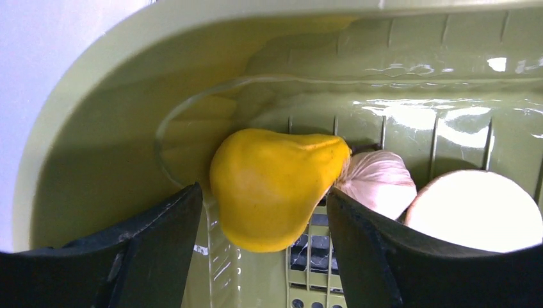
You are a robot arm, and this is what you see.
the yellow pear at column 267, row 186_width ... 62 millimetres
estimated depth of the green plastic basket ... 90 millimetres
